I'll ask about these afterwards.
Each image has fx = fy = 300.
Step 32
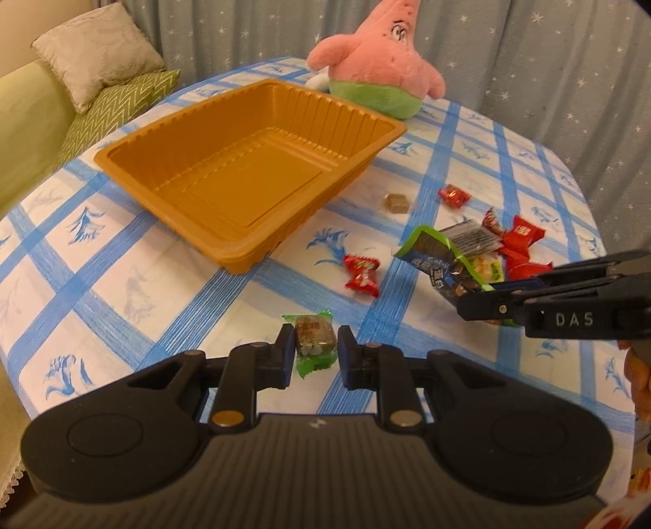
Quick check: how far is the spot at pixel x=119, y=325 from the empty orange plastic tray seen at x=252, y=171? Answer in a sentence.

They're about 219 mm apart.

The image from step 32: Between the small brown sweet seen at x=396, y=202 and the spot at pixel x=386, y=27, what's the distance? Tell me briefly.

Approximately 306 mm.

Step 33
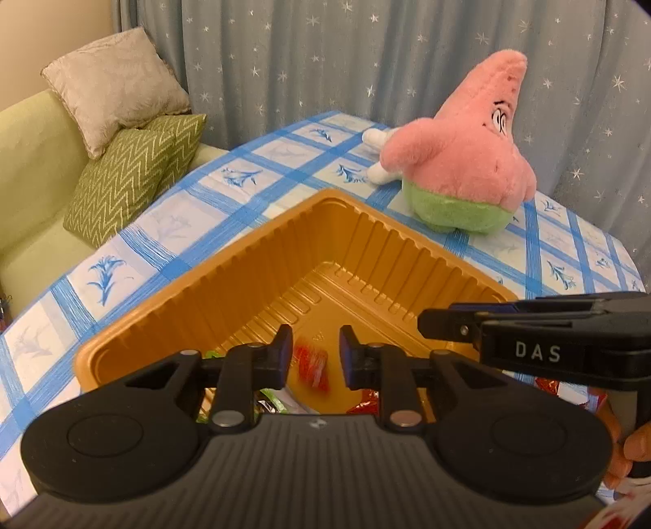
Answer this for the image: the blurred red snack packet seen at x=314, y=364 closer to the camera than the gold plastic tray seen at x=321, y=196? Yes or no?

yes

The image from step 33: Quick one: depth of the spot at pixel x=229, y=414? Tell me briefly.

61 mm or so.

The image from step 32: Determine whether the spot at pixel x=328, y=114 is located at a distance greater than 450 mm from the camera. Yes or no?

no

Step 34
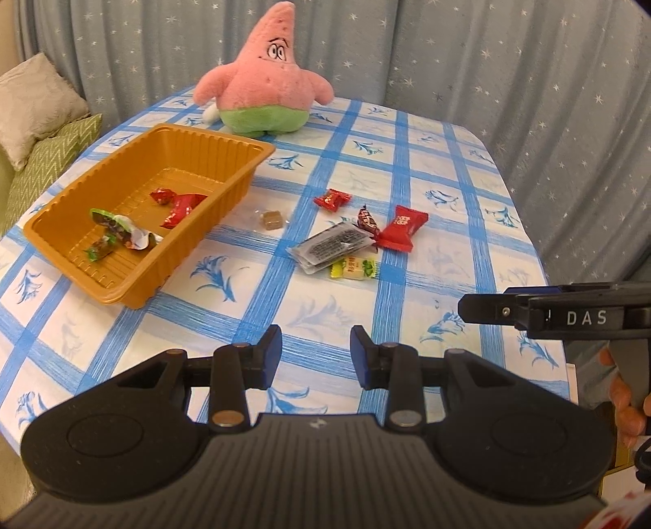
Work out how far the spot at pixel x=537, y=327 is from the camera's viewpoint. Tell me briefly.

Estimated at 124 mm.

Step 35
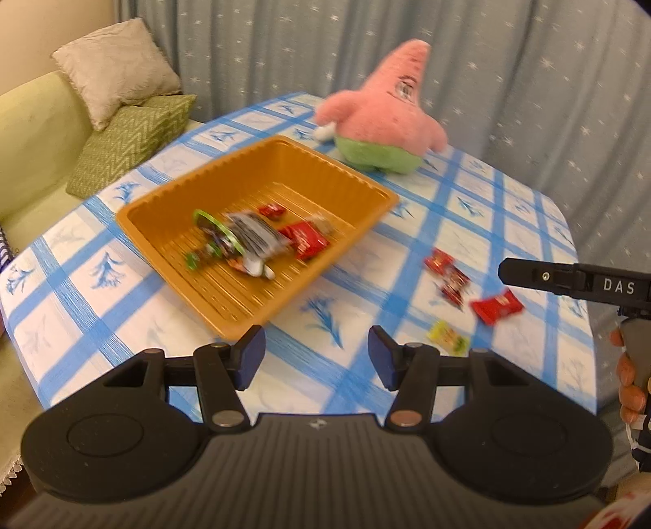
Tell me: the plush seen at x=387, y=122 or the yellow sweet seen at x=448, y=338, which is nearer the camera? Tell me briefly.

The yellow sweet, I think.

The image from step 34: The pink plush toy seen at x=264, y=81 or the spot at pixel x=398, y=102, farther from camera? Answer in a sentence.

That's the spot at pixel x=398, y=102.

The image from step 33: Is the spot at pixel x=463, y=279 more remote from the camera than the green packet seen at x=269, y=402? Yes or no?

yes

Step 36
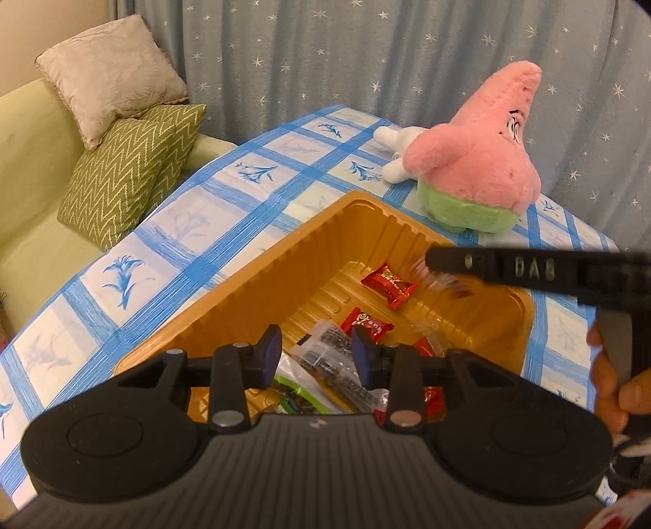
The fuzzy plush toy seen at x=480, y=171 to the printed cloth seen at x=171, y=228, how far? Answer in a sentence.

It comes to 349 mm.

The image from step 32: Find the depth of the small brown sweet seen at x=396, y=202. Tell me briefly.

About 307 mm from the camera.

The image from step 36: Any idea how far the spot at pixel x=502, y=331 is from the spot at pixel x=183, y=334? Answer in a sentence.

They're about 259 mm apart.

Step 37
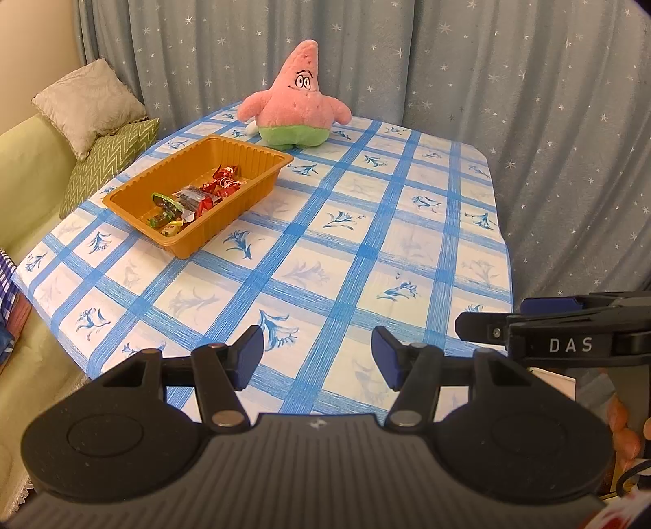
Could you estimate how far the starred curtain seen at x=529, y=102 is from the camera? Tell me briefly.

Close to 633 mm.

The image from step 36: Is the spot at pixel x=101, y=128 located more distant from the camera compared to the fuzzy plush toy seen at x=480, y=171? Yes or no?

yes

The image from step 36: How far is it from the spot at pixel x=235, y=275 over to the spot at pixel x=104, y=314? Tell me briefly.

Around 150 mm, point to point.

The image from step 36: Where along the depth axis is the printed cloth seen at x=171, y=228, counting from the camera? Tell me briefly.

Around 315 mm.

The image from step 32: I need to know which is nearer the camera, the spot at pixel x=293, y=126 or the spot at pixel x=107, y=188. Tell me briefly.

The spot at pixel x=107, y=188, I think.

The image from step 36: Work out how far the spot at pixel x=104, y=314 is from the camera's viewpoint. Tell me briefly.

Close to 230 mm.

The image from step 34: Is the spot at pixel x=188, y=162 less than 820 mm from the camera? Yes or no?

yes

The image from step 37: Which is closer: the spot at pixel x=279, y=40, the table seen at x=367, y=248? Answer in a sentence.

The table seen at x=367, y=248 is the nearer one.

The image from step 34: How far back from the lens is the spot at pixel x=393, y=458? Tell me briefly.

Depth: 47 mm.

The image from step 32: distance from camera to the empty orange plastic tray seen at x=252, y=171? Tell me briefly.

Roughly 331 mm from the viewpoint.

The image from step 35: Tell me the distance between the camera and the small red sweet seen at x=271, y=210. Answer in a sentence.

It's roughly 380 mm from the lens.

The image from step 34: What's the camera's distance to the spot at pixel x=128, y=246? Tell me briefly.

Maybe 291 mm.

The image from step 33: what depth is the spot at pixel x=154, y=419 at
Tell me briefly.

Roughly 54 mm.

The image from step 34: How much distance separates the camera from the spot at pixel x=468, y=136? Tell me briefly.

Looks like 631 mm.

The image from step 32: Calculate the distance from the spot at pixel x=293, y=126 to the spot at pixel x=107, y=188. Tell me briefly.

Looks like 255 mm.

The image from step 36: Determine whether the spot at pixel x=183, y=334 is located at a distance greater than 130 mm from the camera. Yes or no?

yes

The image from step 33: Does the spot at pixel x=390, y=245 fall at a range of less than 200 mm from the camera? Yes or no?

no

